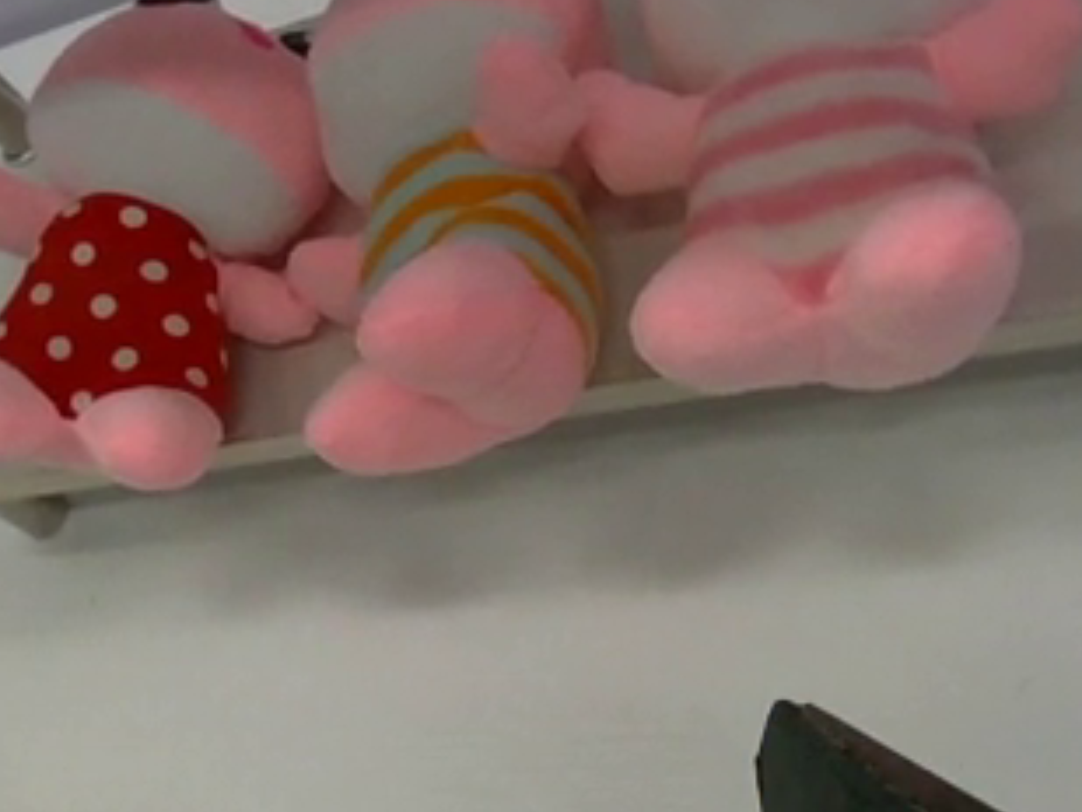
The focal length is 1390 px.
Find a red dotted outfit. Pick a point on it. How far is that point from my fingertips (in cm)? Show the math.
Where the fingertips would meet: at (357, 748), depth: about 14.9 cm
Red dotted outfit: at (113, 306), depth: about 44.9 cm
Forward = object depth - fingertip depth = 44.9 - 14.9 = 30.0 cm
Right of the fingertips: about -9.0 cm
Down from the fingertips: about -10.5 cm
Total distance = sqrt(forward^2 + right^2 + down^2) = sqrt(30.0^2 + (-9.0)^2 + (-10.5)^2) = 33.0 cm
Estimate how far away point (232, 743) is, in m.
0.517
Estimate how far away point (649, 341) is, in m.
0.343
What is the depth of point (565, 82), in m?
0.371
